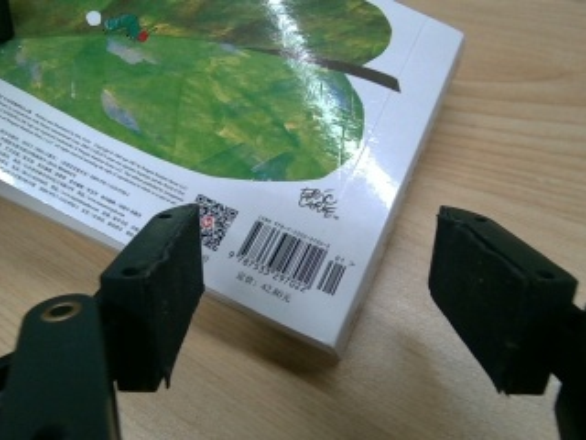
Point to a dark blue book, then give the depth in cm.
No dark blue book in view
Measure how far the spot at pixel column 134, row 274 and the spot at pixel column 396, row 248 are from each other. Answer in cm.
About 9.3 centimeters
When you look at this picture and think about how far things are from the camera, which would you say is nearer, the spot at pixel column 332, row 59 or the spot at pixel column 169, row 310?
The spot at pixel column 169, row 310
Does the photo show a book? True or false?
True
